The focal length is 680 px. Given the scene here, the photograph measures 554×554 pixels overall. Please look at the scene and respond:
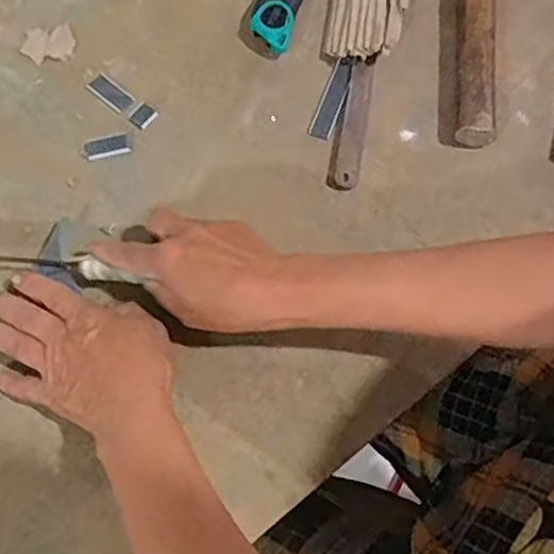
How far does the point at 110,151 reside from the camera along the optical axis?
1.835 ft

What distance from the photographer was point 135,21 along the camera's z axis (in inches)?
23.52

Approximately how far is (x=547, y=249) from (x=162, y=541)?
0.271 meters

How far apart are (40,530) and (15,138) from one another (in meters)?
0.308

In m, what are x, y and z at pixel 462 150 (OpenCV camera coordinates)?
(0.151, -0.104, 0.542)

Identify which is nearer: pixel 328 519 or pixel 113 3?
pixel 328 519

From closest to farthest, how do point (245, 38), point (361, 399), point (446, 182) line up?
point (361, 399) → point (446, 182) → point (245, 38)

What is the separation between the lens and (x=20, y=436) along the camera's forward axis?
48.7 centimetres

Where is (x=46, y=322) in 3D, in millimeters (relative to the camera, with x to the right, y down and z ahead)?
(-160, 31, 480)

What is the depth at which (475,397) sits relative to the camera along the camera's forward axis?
18.83 inches

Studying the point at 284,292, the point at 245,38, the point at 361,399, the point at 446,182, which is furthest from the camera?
the point at 245,38

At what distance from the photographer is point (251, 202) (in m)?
0.542

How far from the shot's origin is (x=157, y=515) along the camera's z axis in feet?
1.197

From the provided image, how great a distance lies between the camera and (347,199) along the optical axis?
0.532 m

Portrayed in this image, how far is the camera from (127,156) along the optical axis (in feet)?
1.833

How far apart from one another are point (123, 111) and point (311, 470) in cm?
32.8

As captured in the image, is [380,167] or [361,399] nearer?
[361,399]

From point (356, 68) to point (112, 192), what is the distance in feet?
0.752

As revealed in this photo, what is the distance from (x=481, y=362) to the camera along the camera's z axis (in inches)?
18.99

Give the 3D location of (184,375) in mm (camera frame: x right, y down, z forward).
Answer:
(-65, 69, 487)

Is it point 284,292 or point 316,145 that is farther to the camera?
point 316,145

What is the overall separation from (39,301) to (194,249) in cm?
12.6
